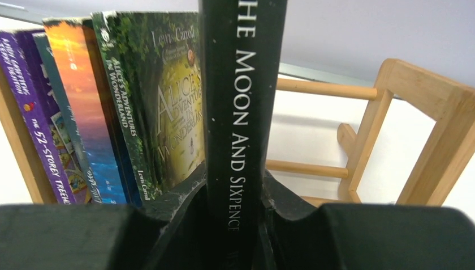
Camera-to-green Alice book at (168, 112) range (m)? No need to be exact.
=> 0.20 meters
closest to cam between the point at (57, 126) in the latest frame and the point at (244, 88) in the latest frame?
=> The point at (244, 88) in the latest frame
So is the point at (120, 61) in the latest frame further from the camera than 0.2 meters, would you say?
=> No
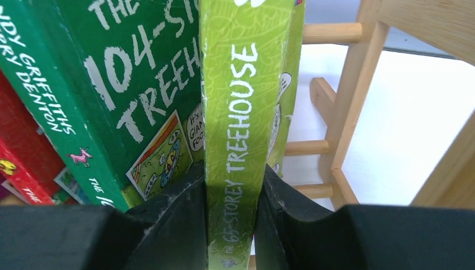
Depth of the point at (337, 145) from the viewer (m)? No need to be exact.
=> 0.24 meters
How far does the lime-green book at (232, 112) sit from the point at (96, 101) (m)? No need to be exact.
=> 0.04 meters
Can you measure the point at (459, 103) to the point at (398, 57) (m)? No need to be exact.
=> 0.10 meters
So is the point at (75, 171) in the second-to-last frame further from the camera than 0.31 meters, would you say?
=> No
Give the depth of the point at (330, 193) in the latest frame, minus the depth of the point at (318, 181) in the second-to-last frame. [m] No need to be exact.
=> -0.12 meters
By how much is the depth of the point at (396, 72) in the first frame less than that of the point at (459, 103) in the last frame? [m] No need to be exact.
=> 0.06 meters
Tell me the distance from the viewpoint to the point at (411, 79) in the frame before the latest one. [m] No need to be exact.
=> 0.22 meters
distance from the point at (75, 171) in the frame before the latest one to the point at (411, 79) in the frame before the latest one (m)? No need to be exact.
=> 0.32 meters
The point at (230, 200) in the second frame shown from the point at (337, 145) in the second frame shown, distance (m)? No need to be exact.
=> 0.18 meters
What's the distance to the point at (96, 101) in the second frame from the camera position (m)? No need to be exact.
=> 0.07 meters
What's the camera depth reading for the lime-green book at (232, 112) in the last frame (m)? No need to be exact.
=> 0.07 meters
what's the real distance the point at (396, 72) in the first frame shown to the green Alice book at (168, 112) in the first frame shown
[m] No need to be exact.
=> 0.23 meters
